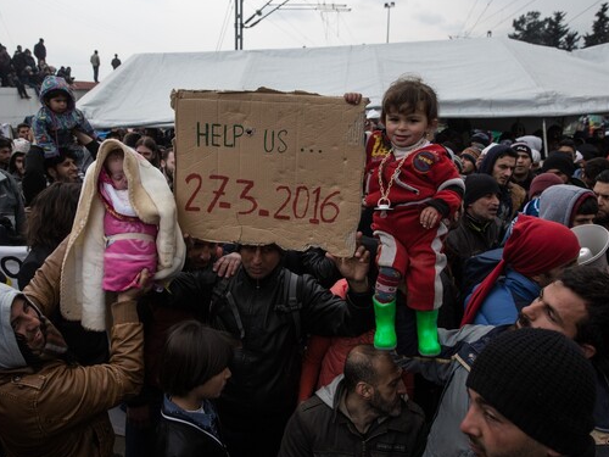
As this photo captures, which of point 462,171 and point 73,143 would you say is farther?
point 462,171

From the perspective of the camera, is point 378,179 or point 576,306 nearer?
point 576,306

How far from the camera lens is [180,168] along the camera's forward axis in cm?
184

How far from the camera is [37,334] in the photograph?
1.70 m

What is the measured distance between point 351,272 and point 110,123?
9.24 meters

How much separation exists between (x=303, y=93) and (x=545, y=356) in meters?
1.18

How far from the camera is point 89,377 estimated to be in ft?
5.71

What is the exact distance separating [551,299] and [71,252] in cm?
179

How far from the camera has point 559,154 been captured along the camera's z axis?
17.2 feet

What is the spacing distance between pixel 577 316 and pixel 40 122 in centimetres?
398

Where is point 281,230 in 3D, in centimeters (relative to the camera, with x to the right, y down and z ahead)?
(-9, 1, 185)

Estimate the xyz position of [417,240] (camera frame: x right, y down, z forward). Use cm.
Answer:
(48, 5, 198)

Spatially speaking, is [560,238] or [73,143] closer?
[560,238]

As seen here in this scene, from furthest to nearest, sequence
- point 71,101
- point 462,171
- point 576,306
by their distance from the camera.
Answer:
point 462,171, point 71,101, point 576,306

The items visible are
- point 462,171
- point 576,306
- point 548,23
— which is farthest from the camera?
point 548,23

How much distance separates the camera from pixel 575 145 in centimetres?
1015

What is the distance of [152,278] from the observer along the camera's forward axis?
1.74m

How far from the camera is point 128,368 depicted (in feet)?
5.81

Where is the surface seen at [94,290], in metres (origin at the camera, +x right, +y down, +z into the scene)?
(-0.80, 0.23, 1.73)

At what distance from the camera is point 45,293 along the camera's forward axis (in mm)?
1915

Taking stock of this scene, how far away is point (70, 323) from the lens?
2071 millimetres

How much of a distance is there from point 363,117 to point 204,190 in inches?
27.2

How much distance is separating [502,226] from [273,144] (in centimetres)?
265
